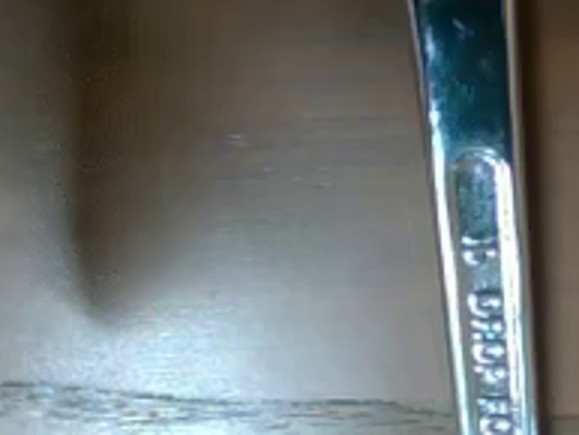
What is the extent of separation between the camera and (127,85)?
112 mm

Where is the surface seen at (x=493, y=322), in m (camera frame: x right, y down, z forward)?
(0.023, 0.012, 0.107)

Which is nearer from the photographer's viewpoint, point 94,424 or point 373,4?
point 373,4

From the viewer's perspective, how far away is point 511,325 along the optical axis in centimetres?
10.7

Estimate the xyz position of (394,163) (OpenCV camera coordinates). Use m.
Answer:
(0.012, -0.006, 0.111)

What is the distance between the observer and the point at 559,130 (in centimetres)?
10.8

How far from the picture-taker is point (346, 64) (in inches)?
4.24

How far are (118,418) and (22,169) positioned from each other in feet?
0.11

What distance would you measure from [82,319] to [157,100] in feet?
0.10

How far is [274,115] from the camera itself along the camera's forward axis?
0.364 ft

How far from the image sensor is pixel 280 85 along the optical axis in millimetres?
110

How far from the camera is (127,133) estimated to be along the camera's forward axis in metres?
0.11

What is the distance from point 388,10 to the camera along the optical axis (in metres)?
0.10

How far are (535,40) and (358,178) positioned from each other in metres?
0.03

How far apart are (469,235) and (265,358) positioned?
0.111ft

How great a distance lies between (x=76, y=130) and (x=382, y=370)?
47mm

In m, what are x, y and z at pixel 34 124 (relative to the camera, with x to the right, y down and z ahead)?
(-0.028, -0.010, 0.114)

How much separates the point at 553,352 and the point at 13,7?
0.07 m

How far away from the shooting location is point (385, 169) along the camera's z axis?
4.40 inches
